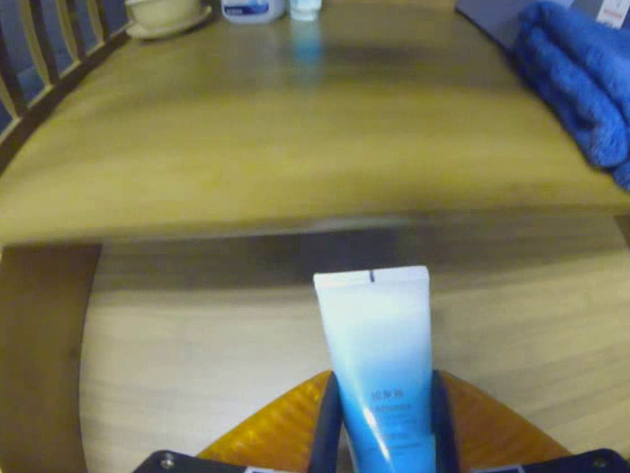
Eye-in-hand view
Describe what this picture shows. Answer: A gripper with dark fingers and orange parts holds a white and blue tube in front of a wooden piece of furniture, with a blue towel and a few containers on top.
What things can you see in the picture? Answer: I can see a squeeze tube, a gripper with orange parts, a wooden surface, a blue towel, a pale bowl-like dish on a saucer and a couple of containers at the back.
I need the actual distance from pixel (569, 5) to the point at (166, 1), not the on-screen one. I need it in millimeters. A rough figure will do. Write numbers in words. Answer: three hundred sixty-five millimetres
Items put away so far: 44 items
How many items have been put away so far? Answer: So far, 44 items have been put away.
Taking pixel (569, 5) as the closer one, how much farther is the point at (166, 1) in millimeters? A rough figure will do. Write numbers in words. Answer: sixty millimetres
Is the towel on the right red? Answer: No, the towel is blue.
